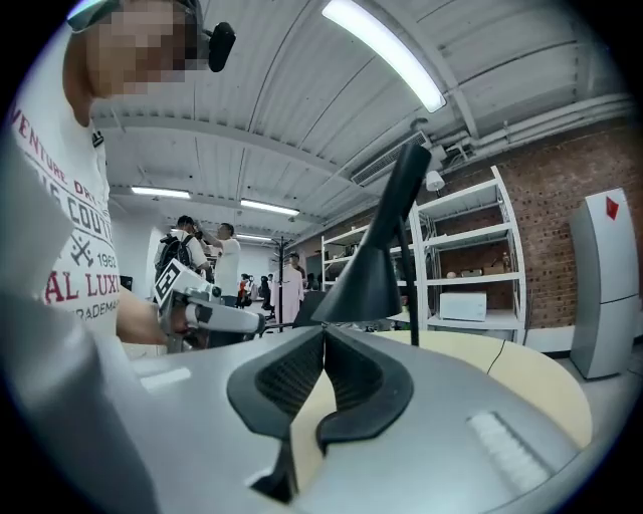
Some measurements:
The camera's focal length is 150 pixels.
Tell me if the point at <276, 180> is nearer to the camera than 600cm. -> yes
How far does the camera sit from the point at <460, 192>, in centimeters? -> Roughly 113.1cm from the viewpoint.
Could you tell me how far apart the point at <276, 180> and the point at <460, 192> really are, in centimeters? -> Somewhere around 279.9cm.
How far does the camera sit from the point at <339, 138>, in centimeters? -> That's 173.3cm.
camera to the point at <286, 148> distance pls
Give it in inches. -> 70.9in, roughly.
